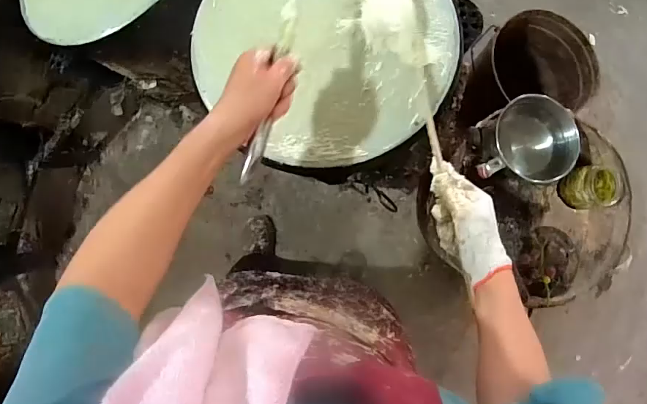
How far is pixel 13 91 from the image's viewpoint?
2.721 feet

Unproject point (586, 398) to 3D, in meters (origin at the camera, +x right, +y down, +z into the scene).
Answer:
(0.250, 0.188, 0.348)

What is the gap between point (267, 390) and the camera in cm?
25.8

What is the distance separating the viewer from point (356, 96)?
0.612 m

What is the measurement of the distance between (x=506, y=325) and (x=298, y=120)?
1.237 ft

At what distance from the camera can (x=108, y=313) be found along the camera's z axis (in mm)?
337

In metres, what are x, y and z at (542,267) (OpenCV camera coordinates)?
(0.373, 0.110, 0.700)

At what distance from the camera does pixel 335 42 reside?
0.608m

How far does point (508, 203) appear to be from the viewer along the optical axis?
71.3 centimetres

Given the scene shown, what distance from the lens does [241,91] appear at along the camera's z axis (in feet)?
1.372

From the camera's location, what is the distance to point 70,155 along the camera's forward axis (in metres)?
1.237

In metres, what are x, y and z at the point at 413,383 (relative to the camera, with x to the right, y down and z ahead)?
(0.074, 0.152, 0.352)

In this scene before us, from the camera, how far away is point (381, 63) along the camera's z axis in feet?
1.981
